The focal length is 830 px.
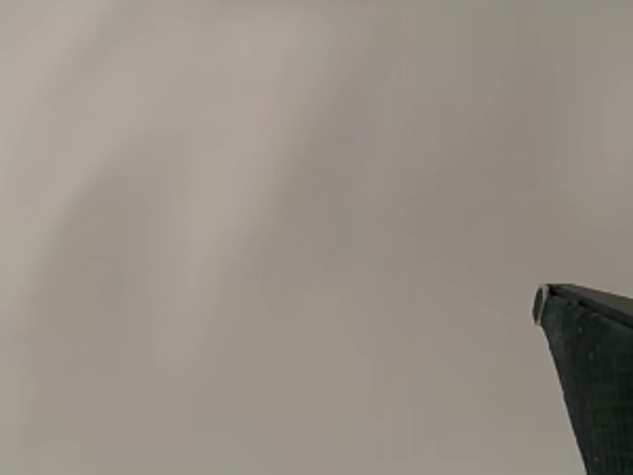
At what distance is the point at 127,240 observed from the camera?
160 mm

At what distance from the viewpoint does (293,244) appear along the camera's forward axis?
0.532 ft

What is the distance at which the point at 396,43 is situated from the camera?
0.594 ft

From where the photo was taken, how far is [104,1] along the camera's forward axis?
181mm

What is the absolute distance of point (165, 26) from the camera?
7.06 inches

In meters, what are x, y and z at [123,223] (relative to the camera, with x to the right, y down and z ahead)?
(-0.038, -0.003, 0.162)

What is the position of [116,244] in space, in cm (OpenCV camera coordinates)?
(-3.9, 0.1, 16.0)

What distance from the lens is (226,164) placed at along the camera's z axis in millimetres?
168

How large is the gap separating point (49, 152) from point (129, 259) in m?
0.030

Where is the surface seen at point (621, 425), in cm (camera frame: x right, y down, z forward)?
(3.1, 1.9, 8.8)

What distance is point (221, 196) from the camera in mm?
166

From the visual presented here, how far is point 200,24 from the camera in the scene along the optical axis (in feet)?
0.590

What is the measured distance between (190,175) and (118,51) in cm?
3.4

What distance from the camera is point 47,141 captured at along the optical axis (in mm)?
168
